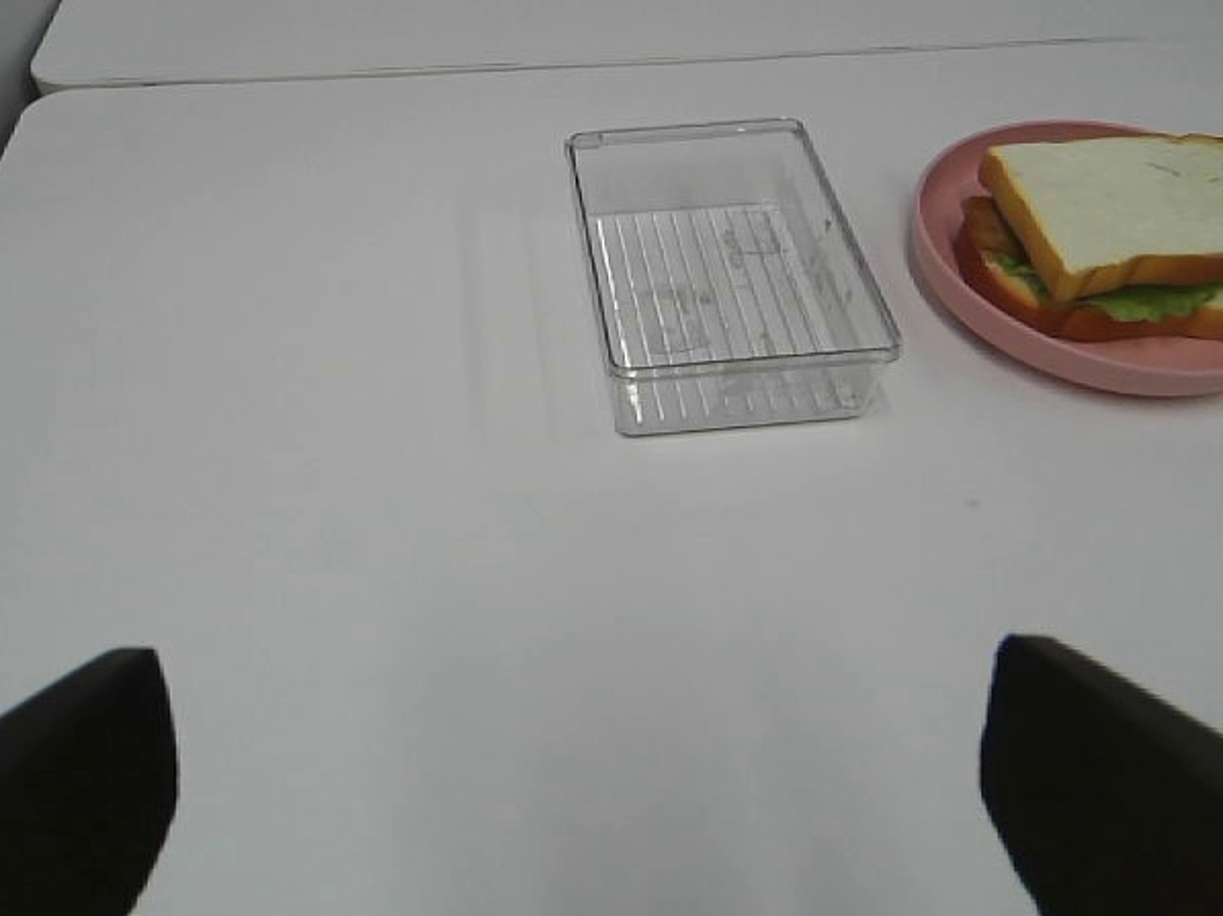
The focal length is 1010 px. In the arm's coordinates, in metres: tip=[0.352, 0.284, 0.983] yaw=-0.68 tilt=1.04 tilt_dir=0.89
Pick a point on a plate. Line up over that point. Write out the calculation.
Plate: at (1144, 367)
Where the gripper would land: below the picture
Gap right in the picture ≈ 0.273 m
Gap up in the picture ≈ 0.276 m
Picture right, in the arm's axes = (cos(yaw), sin(yaw)) = (cos(-0.68), sin(-0.68)) = (0.778, -0.629)
Picture up, in the arm's axes = (-sin(yaw), cos(yaw)) = (0.629, 0.778)
Move = gap right · picture right + gap up · picture up = 0.273 · (0.778, -0.629) + 0.276 · (0.629, 0.778) = (0.386, 0.043) m
Target = tip + move = (0.352, 0.284) + (0.386, 0.043) = (0.738, 0.327) m
Length of the move = √(0.386² + 0.043²) = 0.388 m
Already lined up (within 0.02 m)? 0.388 ≥ 0.02, so no
